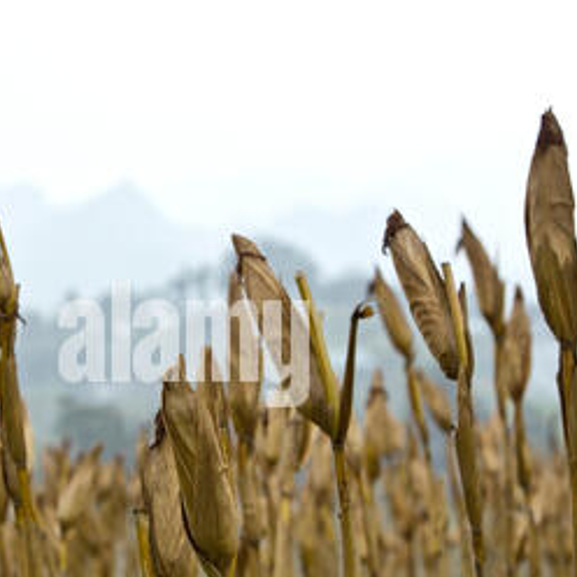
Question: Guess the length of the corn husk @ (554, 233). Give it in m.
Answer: Approximately 0.240 meters.

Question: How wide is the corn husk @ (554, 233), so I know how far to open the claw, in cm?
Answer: Around 5.1 centimeters, I'd say.

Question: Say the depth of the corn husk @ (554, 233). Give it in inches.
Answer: Approximately 59.7 inches.

